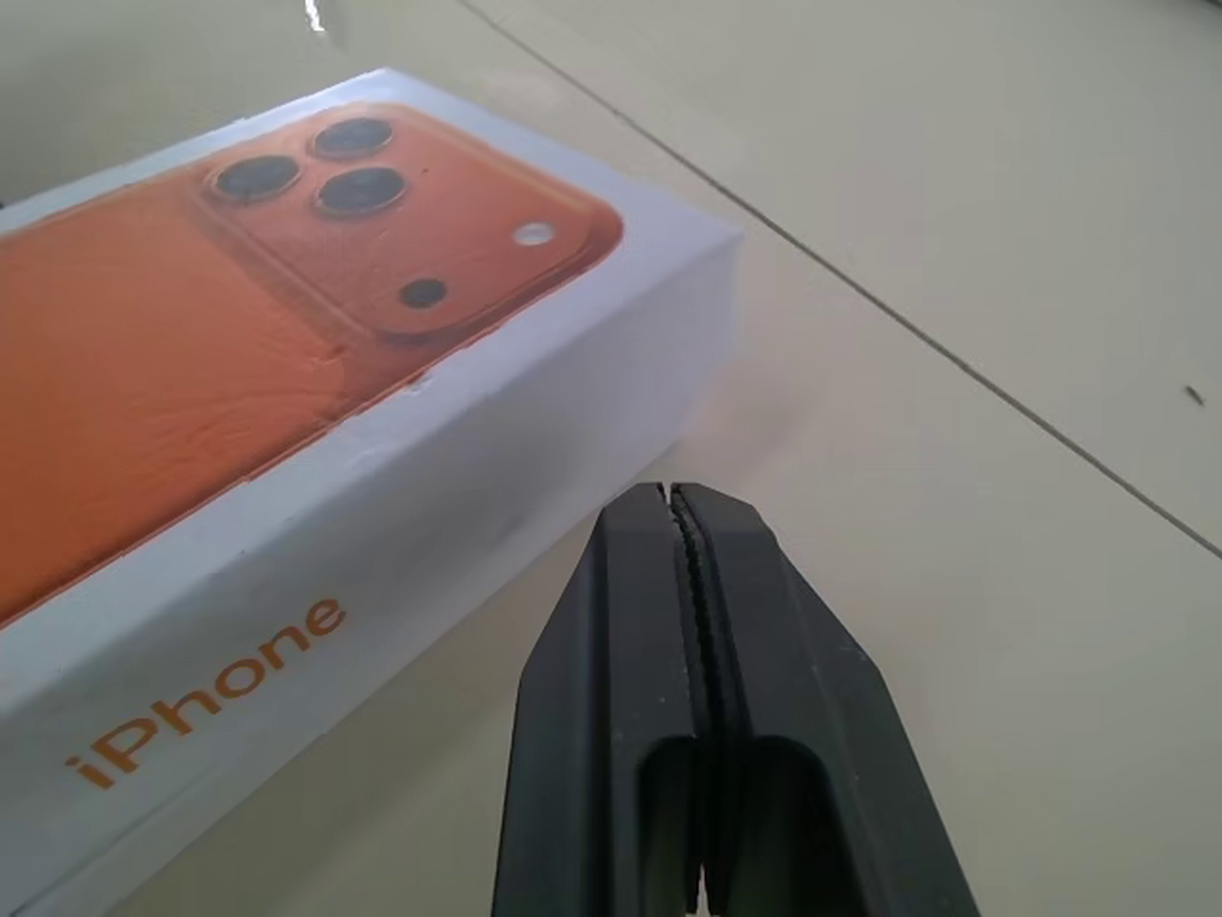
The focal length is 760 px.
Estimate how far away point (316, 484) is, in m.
0.090
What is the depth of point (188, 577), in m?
0.083
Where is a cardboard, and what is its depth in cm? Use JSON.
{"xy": [575, 363], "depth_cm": 10.8}
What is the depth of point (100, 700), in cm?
8.1
